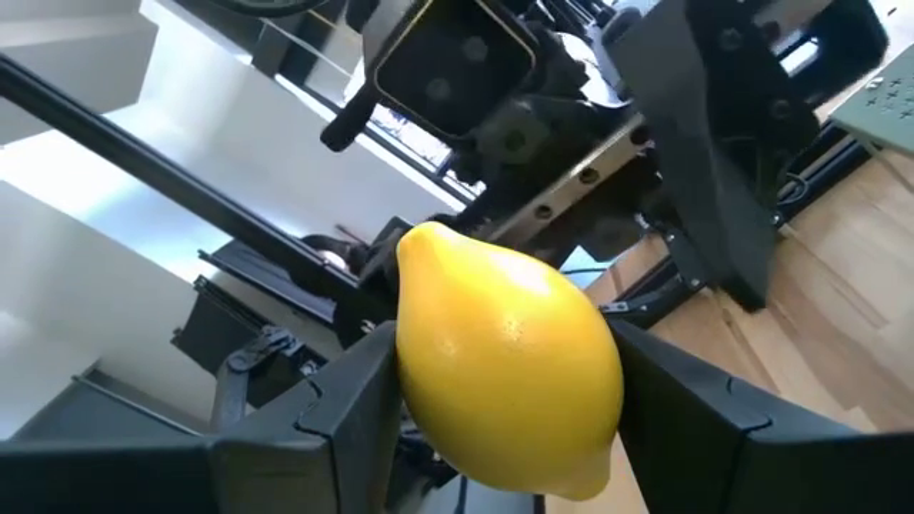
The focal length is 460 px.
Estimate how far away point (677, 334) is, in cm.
55.5
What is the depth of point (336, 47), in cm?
329.0
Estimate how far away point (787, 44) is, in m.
0.137
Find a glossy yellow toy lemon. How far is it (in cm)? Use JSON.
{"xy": [506, 347], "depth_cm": 8.0}
